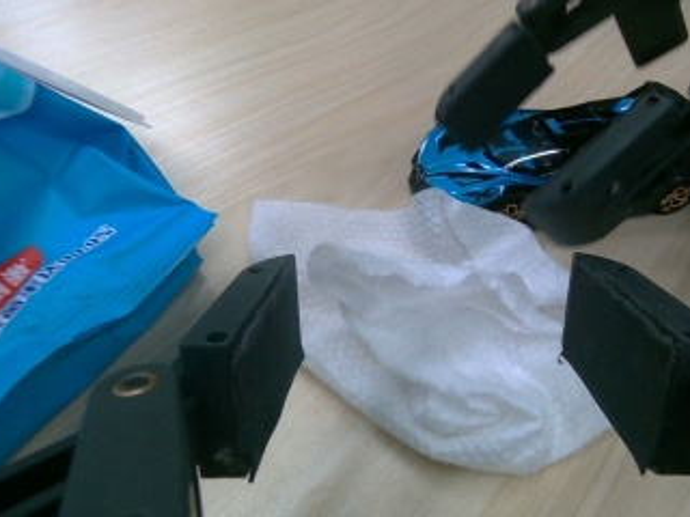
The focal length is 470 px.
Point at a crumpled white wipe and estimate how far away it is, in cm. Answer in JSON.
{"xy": [449, 345], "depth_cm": 16.0}
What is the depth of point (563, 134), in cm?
21.0
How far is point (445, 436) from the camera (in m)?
0.15
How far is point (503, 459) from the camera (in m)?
0.14
